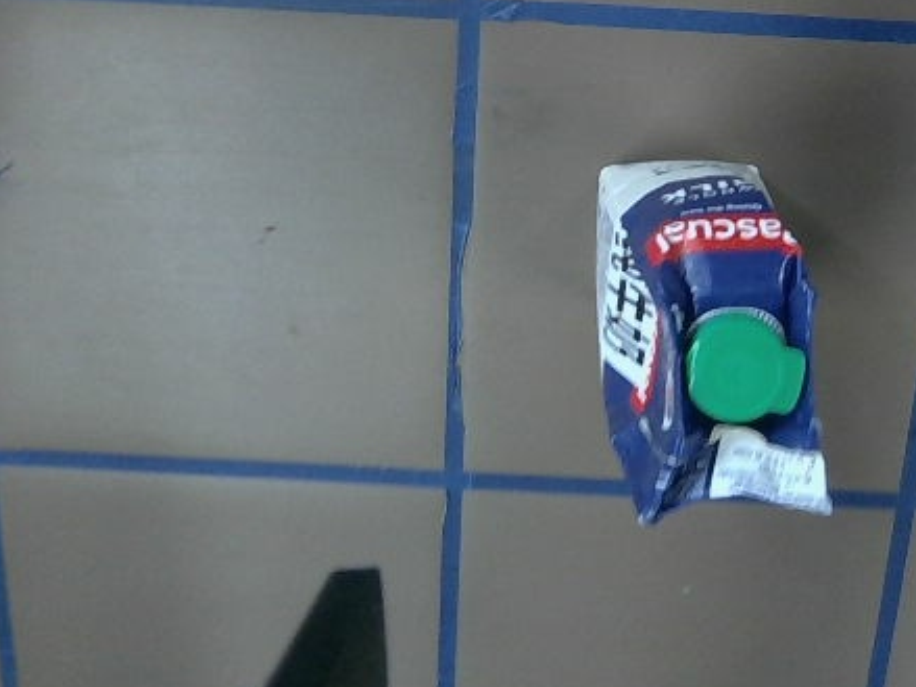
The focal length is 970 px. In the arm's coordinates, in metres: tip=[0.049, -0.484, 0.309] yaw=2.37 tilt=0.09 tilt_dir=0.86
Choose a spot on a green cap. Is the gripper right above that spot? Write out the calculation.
Green cap: pixel (748, 374)
Going straight down, the gripper lands at: (632, 288)
Error right in the picture: about 0.032 m
Error up in the picture: about -0.010 m
Picture right, in the arm's axes = (cos(yaw), sin(yaw)) = (cos(2.37), sin(2.37)) = (-0.717, 0.697)
Picture up, in the arm's axes = (-sin(yaw), cos(yaw)) = (-0.697, -0.717)
Move = error right * picture right + error up * picture up = 0.032 * (-0.717, 0.697) + (-0.010) * (-0.697, -0.717) = (-0.016, 0.029) m
New position = tip + move = (0.049, -0.484) + (-0.016, 0.029) = (0.033, -0.455) m
Distance to move = sqrt((-0.016)^2 + 0.029^2) = 0.033 m
Lined up (within 0.02 m)? 0.033 >= 0.02, so no
